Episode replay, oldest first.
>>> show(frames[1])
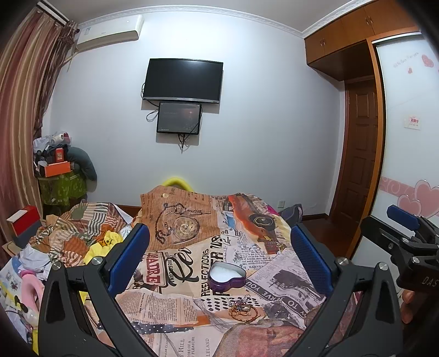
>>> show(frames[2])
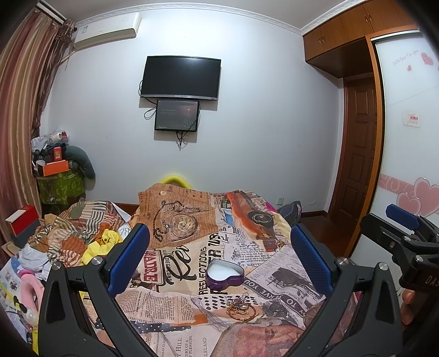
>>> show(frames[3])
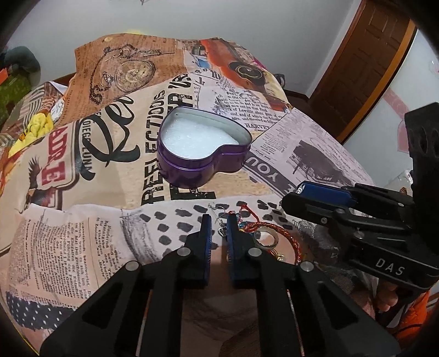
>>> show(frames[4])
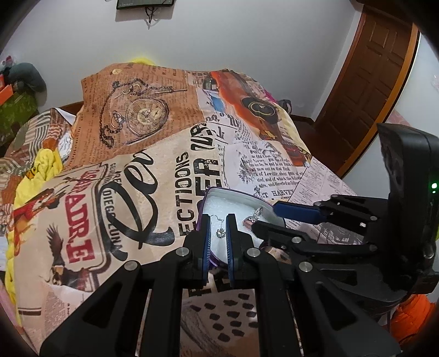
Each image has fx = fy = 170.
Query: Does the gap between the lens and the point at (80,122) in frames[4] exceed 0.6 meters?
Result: No
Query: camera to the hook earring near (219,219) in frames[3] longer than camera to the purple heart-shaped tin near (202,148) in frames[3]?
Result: No
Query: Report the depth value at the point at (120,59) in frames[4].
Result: The z-distance from the camera to the point at (120,59) in frames[4] is 0.85 meters.
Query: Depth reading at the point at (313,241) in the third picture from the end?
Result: From where the picture was taken, the point at (313,241) in the third picture from the end is about 0.09 meters away.
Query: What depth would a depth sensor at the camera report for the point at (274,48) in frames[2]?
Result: From where the picture was taken, the point at (274,48) in frames[2] is about 1.44 meters away.
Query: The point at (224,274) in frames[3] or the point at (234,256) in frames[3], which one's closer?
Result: From the camera's viewpoint, the closer of the point at (234,256) in frames[3] and the point at (224,274) in frames[3] is the point at (234,256) in frames[3].
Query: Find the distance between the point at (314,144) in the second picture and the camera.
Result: The point at (314,144) in the second picture lies at roughly 1.82 meters from the camera.
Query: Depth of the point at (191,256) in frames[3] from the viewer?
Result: The image puts the point at (191,256) in frames[3] at a depth of 0.08 meters.
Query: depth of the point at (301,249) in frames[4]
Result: The image puts the point at (301,249) in frames[4] at a depth of 0.10 meters.
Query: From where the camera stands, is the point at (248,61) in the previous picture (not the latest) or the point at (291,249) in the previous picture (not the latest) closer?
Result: The point at (248,61) in the previous picture (not the latest) and the point at (291,249) in the previous picture (not the latest) differ in depth, and the closer of them is the point at (291,249) in the previous picture (not the latest).
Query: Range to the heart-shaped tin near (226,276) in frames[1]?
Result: The heart-shaped tin near (226,276) in frames[1] has a depth from the camera of 0.38 meters.
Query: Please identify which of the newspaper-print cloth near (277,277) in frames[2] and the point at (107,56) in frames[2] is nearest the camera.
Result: Comparing the newspaper-print cloth near (277,277) in frames[2] with the point at (107,56) in frames[2], the nearer to the camera is the newspaper-print cloth near (277,277) in frames[2].
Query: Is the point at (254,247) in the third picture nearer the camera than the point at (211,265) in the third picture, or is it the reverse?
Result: Of the point at (254,247) in the third picture and the point at (211,265) in the third picture, nearest the camera position is the point at (254,247) in the third picture.
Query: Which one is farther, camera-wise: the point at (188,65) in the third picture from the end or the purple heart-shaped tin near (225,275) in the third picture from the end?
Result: Looking at the point at (188,65) in the third picture from the end and the purple heart-shaped tin near (225,275) in the third picture from the end, the one further back is the point at (188,65) in the third picture from the end.
